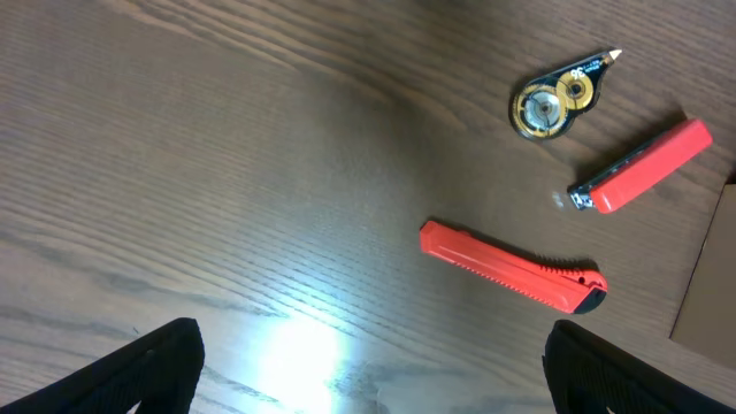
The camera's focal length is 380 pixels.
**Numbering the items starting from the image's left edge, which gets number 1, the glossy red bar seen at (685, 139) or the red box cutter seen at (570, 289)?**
The red box cutter.

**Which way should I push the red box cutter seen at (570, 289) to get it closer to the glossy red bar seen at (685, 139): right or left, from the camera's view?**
Right.

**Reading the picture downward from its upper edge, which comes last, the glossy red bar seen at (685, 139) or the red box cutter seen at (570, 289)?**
The red box cutter.

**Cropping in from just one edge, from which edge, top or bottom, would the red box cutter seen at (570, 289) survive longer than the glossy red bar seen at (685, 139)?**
Top.

